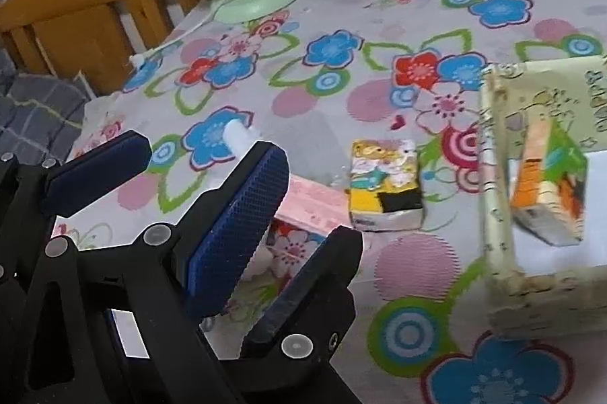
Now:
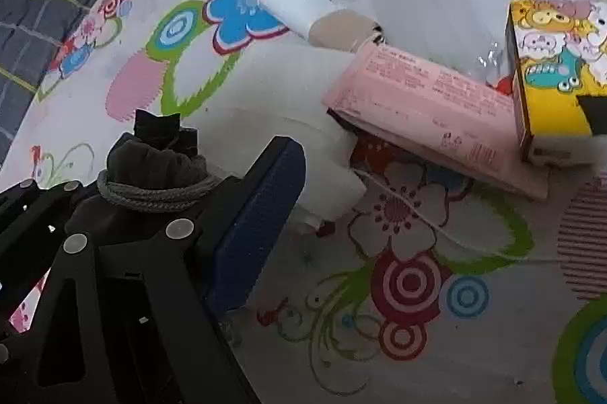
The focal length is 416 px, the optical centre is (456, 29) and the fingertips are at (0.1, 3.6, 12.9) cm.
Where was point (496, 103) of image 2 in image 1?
[341, 199]
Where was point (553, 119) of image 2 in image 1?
[362, 205]
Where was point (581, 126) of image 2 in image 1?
[376, 208]
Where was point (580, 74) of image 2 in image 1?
[383, 181]
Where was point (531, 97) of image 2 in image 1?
[352, 194]
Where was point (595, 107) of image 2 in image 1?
[388, 198]
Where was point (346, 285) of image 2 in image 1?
[266, 292]
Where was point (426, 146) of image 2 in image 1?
[302, 222]
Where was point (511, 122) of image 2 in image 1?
[349, 208]
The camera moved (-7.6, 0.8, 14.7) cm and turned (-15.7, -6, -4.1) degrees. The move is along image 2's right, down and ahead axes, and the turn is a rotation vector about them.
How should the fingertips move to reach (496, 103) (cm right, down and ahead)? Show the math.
In image 1: (341, 199)
Lens distortion: too large to triangulate
Depth: about 16.9 cm
Right of the camera = (x - centre x) * depth / focal length = (496 - 456) * 16.9 / 416 = 1.6 cm
Down from the camera = (y - centre y) * depth / focal length = (103 - 29) * 16.9 / 416 = 3.0 cm
Offset = (right, down, depth) - fingertips = (1.6, 3.0, 16.9) - (0.1, 3.6, 12.9) = (1.5, -0.6, 4.0) cm
Is that point where the fingertips would close? no
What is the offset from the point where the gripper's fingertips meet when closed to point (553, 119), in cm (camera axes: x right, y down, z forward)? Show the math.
In image 1: (362, 205)
Lens distortion: too large to triangulate
Depth: about 14.3 cm
Right of the camera = (x - centre x) * depth / focal length = (553 - 456) * 14.3 / 416 = 3.3 cm
Down from the camera = (y - centre y) * depth / focal length = (119 - 29) * 14.3 / 416 = 3.1 cm
Offset = (right, down, depth) - fingertips = (3.3, 3.1, 14.3) - (0.1, 3.6, 12.9) = (3.2, -0.5, 1.4) cm
Is that point where the fingertips would close? maybe
